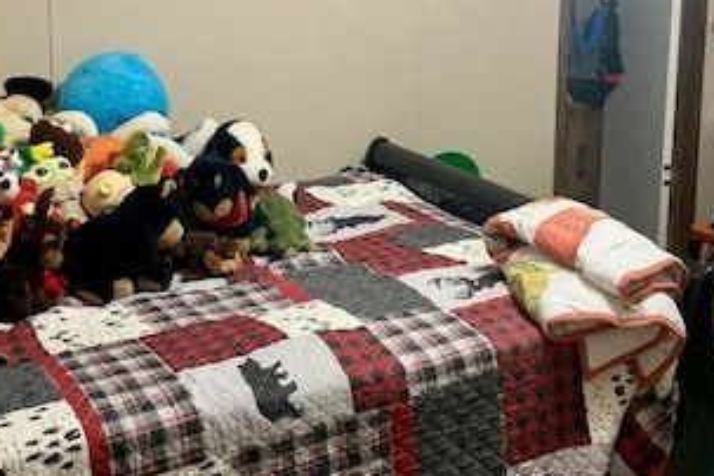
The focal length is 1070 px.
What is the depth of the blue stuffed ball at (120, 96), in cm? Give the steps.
Endpoints: (56, 91), (168, 92)
Actual span: about 30.1 cm
Span in pixels = sqrt((168 - 56)^2 + (92 - 91)^2) = 112 px
Depth = focal length * actual span / span in pixels = 1070 * 30.1 / 112 = 287.6 cm
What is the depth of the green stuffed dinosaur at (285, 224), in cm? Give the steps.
Endpoints: (276, 188), (276, 259)
Actual span: about 17.3 cm
Span in pixels = 259 - 188 = 71 px
Depth = focal length * actual span / span in pixels = 1070 * 17.3 / 71 = 260.7 cm
